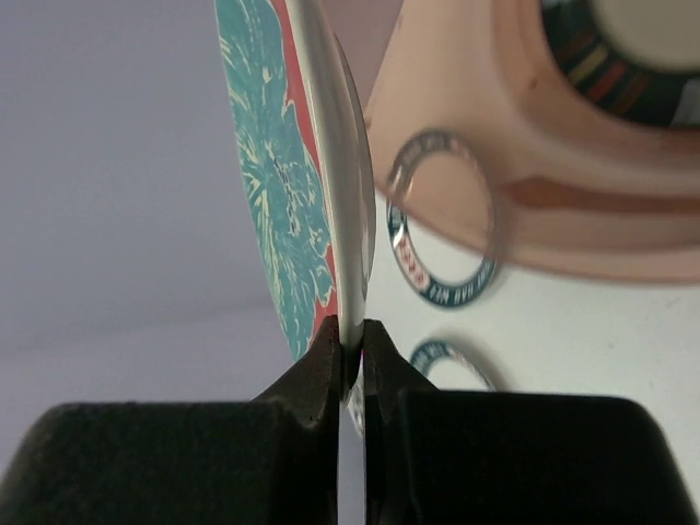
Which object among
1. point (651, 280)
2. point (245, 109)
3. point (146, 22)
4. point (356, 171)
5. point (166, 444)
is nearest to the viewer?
point (166, 444)

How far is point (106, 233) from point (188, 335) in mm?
353

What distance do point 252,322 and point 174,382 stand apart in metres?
0.207

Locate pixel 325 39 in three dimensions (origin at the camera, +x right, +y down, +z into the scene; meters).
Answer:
(-0.008, -0.059, 0.112)

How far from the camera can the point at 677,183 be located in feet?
0.900

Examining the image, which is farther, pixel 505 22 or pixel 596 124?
pixel 505 22

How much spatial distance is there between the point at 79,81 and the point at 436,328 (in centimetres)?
49.0

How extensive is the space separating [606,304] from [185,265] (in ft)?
2.228

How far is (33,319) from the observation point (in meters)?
0.761

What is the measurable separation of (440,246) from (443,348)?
4.87 inches

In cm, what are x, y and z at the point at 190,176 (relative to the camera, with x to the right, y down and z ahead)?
(-23.4, -12.7, 61.1)

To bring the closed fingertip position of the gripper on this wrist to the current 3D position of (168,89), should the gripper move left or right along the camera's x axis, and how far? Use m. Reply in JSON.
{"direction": "left", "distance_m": 0.211}

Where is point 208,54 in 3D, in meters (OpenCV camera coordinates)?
(-0.162, -0.233, 0.470)

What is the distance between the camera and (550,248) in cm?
37.1

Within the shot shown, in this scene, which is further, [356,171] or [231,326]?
[231,326]

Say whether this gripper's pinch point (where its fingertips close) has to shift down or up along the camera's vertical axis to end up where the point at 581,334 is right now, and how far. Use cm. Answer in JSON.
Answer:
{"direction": "down", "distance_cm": 3.4}

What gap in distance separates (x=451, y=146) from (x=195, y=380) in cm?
71.5

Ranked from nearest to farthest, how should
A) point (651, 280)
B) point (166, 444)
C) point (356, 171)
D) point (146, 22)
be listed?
point (166, 444) < point (356, 171) < point (651, 280) < point (146, 22)

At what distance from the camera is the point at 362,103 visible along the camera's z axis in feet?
1.971

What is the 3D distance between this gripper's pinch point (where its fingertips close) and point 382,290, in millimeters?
520

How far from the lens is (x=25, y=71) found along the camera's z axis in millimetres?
421

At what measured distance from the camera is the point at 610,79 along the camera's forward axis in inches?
11.64

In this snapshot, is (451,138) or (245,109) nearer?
(245,109)

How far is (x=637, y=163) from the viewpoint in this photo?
0.294m

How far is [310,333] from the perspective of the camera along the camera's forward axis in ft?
0.756

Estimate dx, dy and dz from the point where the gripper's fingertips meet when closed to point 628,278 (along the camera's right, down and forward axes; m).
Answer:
(0.203, -0.014, 0.165)

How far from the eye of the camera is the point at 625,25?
28.2 cm
